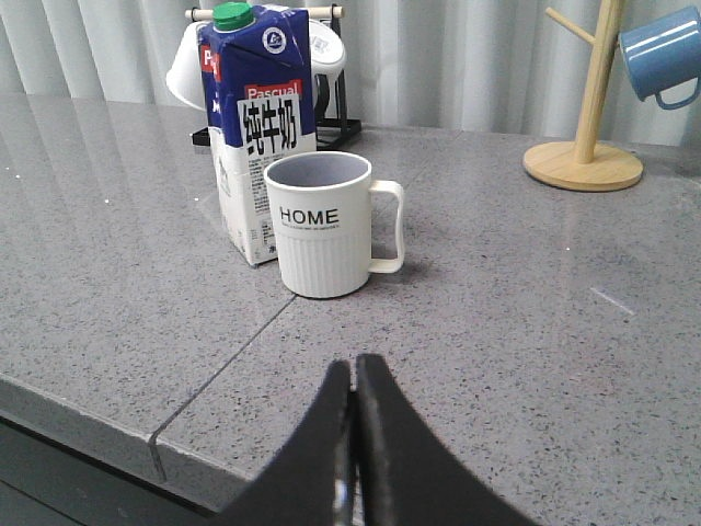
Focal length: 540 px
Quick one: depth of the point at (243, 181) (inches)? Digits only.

17.2

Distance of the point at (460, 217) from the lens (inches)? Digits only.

21.5

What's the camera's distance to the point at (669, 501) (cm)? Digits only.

26.1

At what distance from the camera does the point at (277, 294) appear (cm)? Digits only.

43.7

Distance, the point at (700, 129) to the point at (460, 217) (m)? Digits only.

0.399

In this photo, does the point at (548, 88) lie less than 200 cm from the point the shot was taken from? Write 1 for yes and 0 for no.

1

